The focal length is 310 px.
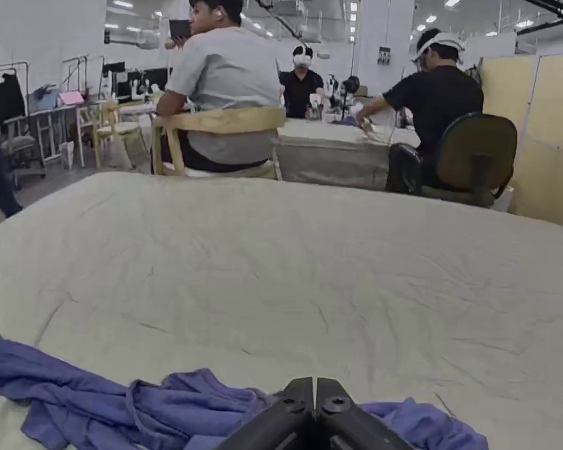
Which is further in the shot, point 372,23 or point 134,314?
point 372,23

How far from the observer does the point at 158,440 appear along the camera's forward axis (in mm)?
258

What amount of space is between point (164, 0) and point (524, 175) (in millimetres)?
8432

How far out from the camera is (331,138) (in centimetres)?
192.2

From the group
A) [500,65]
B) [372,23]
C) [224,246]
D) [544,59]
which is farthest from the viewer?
[372,23]

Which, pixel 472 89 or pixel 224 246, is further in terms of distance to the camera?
pixel 472 89

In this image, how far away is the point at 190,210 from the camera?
79.6cm

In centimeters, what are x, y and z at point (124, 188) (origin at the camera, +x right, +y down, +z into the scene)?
(-52.7, -12.7, 96.7)

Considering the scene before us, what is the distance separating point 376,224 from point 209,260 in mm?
414

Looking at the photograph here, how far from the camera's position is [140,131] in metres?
3.25

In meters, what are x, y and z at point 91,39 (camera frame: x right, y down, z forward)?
(-3.922, -3.736, 4.881)

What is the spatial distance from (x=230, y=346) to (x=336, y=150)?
1.69m

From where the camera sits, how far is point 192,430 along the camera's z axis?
273mm

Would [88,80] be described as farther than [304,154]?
Yes

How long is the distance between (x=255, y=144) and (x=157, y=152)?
0.48m

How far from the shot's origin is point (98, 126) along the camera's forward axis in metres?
2.94

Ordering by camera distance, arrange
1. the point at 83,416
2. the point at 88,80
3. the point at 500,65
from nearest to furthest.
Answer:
the point at 83,416 → the point at 500,65 → the point at 88,80

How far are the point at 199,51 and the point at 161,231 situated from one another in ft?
2.39

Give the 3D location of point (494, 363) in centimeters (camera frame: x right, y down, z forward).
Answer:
(29.3, 19.1, 33.5)

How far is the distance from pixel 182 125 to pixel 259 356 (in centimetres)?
98.5

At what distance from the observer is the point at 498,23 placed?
17.897 ft

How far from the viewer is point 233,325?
16.73 inches

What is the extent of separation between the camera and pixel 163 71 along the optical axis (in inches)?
230.56
